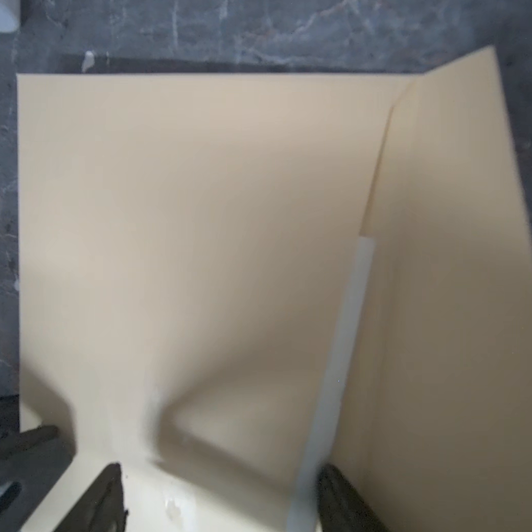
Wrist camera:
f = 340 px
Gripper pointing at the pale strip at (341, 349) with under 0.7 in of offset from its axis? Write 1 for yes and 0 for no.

0

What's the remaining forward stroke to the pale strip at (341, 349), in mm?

11 mm

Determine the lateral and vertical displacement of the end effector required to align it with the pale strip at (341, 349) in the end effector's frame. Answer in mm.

32 mm right, 33 mm up

